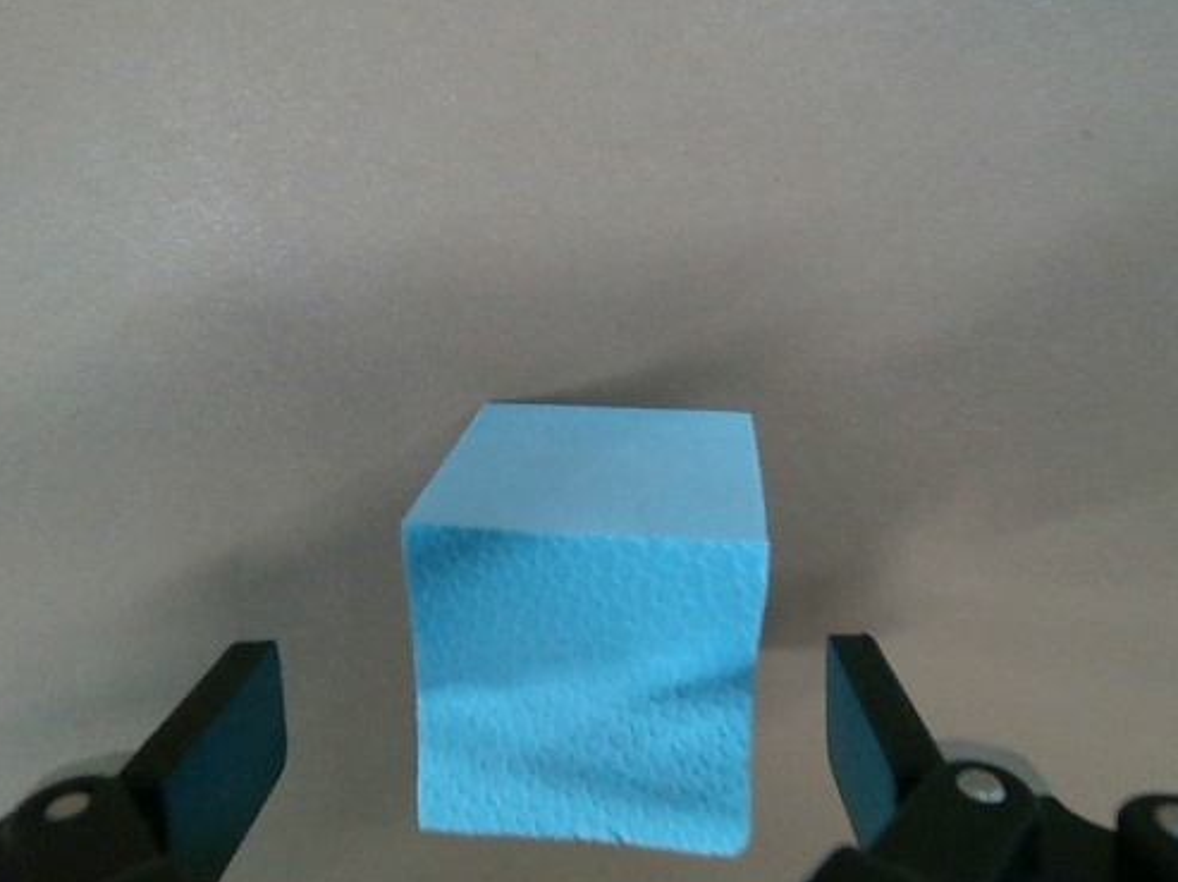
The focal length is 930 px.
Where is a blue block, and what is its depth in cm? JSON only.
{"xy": [589, 553], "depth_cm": 13.8}
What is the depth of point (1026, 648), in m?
0.20
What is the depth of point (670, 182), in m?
0.19
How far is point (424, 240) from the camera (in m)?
0.19
